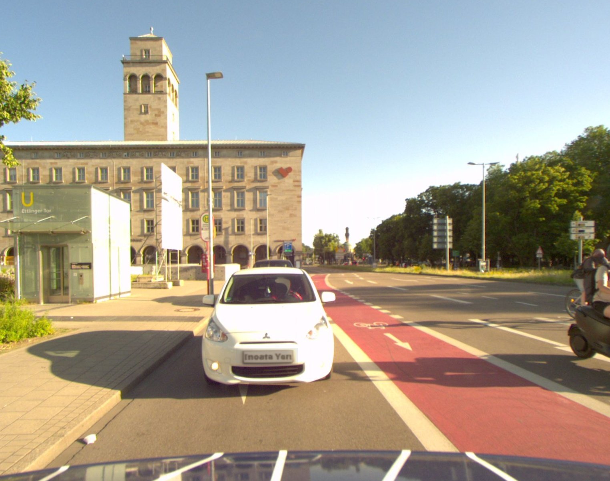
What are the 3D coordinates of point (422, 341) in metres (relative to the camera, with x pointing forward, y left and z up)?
(7.24, -2.31, -2.02)

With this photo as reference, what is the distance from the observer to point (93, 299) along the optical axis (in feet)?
40.8

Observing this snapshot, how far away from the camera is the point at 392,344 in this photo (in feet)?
23.1

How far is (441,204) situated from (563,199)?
90.8ft

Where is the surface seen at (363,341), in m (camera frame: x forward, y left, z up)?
(7.28, -1.16, -2.06)

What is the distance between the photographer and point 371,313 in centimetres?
1109

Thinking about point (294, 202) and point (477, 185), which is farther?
point (477, 185)

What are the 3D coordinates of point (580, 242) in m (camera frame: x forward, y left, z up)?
(38.60, -27.62, -0.39)

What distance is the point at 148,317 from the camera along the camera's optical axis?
9918 millimetres

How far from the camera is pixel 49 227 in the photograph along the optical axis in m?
12.4

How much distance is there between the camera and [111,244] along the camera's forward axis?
14.1 meters

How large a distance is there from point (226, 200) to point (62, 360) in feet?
174

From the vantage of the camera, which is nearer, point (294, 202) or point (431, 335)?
point (431, 335)

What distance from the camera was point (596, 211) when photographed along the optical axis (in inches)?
2591

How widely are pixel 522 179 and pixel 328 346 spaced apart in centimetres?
6294

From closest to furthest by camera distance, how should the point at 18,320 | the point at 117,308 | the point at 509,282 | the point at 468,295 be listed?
the point at 18,320 → the point at 117,308 → the point at 468,295 → the point at 509,282

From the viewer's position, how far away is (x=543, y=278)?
20.3 m

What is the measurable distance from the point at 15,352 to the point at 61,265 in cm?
766

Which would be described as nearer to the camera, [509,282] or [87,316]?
[87,316]

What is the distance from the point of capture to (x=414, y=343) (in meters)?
7.00

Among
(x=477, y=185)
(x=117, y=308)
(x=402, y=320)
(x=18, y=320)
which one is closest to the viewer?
(x=18, y=320)

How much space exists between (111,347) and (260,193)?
5243 cm

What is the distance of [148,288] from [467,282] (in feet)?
61.6
